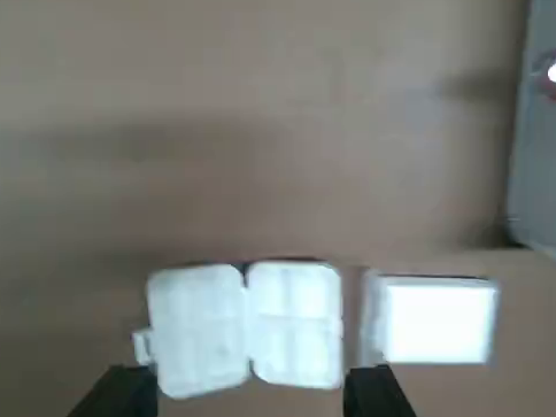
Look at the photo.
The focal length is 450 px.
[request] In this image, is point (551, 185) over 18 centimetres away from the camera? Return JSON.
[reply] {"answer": true}
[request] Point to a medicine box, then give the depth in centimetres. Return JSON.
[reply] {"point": [294, 317], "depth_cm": 36.6}
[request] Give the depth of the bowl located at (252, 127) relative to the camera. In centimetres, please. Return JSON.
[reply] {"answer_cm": null}
